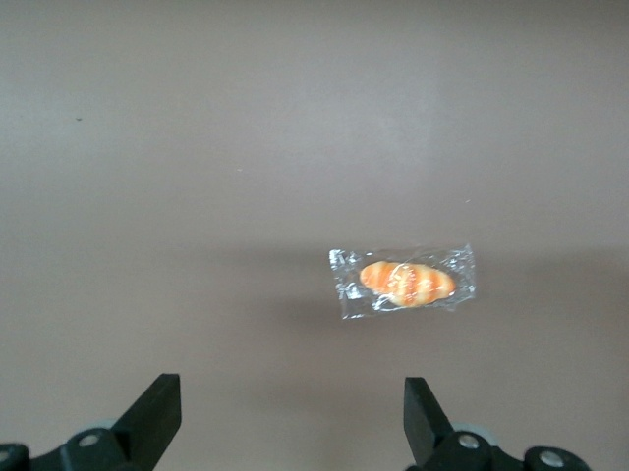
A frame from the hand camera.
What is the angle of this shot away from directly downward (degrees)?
9

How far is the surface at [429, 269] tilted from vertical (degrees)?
50

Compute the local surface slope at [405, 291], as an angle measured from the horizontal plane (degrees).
7

